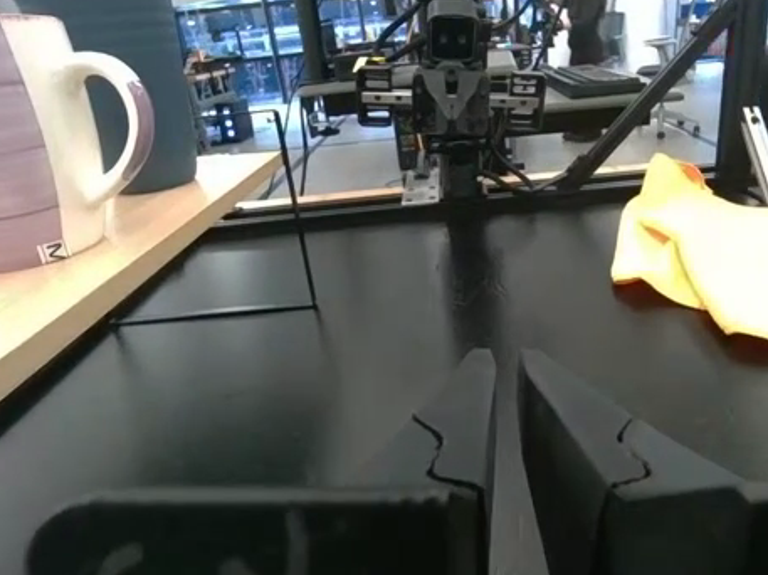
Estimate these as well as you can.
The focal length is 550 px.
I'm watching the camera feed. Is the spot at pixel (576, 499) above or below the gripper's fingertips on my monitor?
below
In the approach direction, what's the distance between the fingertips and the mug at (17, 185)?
around 135mm
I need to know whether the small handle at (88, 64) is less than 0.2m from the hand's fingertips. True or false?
false
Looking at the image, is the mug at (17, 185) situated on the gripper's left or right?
left
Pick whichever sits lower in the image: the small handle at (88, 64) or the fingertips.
the fingertips
